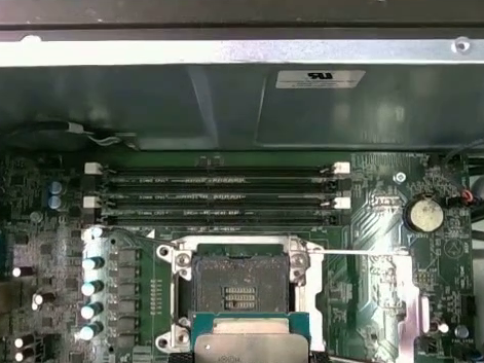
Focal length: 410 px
What's the distance between the cpu socket @ <233, 292> and the memory sticks @ <220, 188>, in centimetres? Format: JSON
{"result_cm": 6.4}
Which one is less deep in the scene, the cpu cover @ <403, 298> or the motherboard @ <34, 266>? Format: JSON
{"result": "cpu cover"}
How wide is the coin-cell battery @ <425, 214>, so I know how far to open the claw, in centimetres? Format: JSON
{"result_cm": 2.4}
Find the depth of the cpu socket @ <233, 292>. (in centimetres) Format: JSON
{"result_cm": 24.7}
